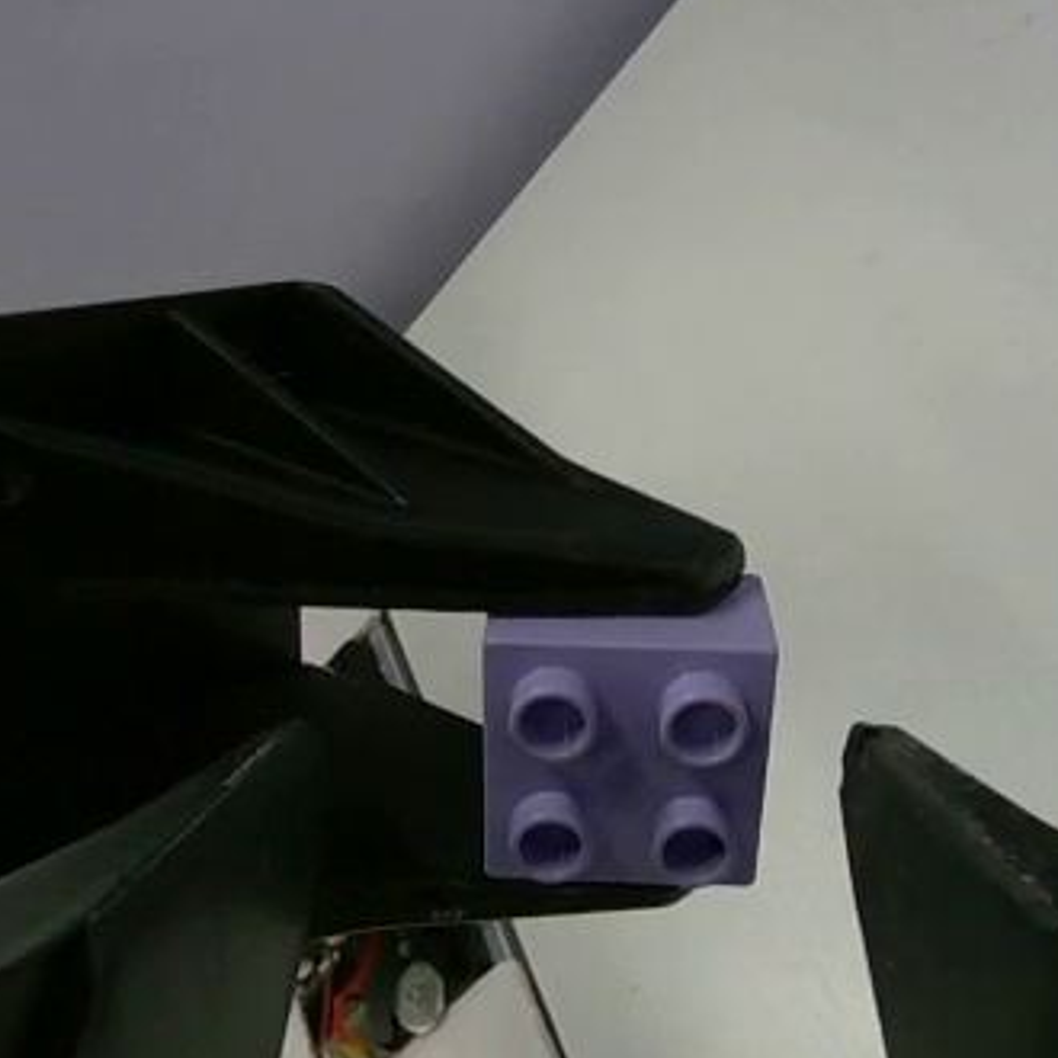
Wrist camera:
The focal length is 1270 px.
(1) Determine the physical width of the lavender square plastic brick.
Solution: Approx. 1.2 inches.
